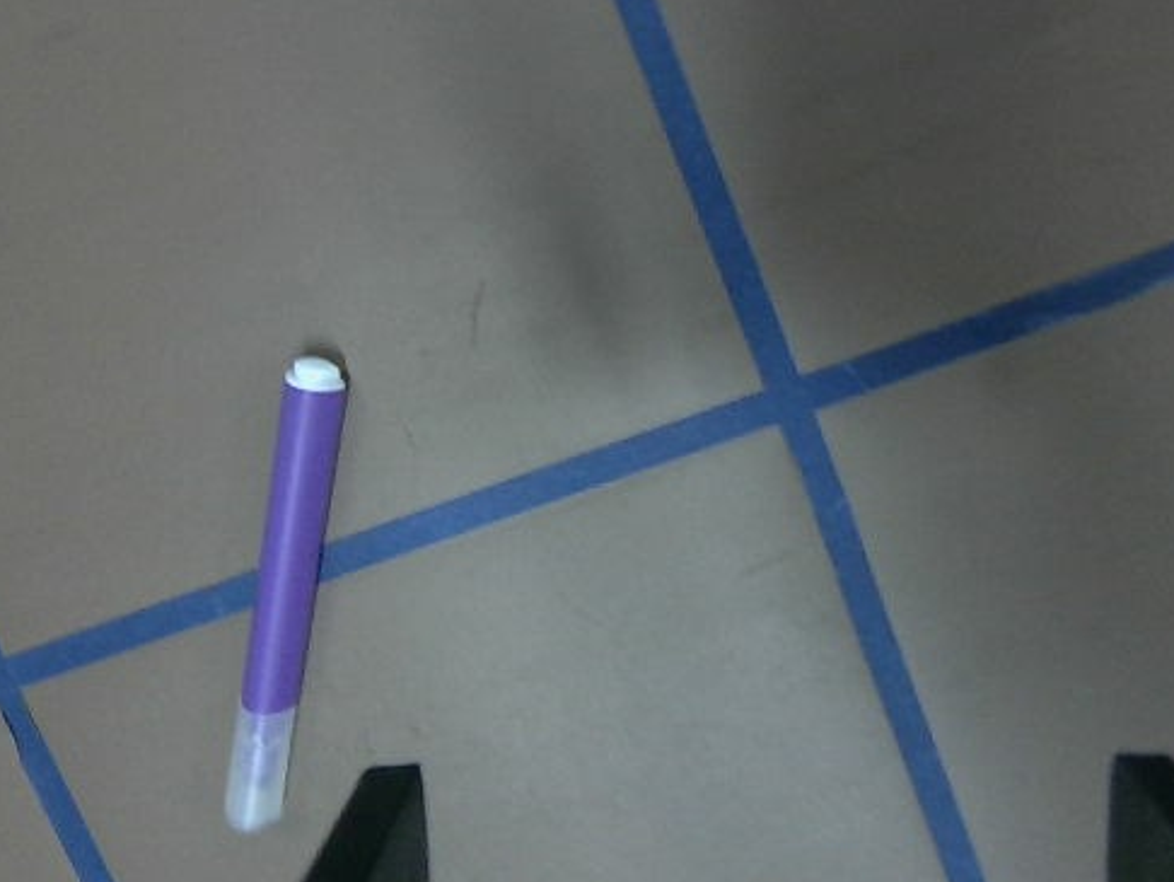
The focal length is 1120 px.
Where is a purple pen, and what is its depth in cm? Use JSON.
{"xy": [315, 385], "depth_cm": 29.3}
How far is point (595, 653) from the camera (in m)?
0.313
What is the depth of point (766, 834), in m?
0.320
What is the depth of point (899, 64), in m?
0.282
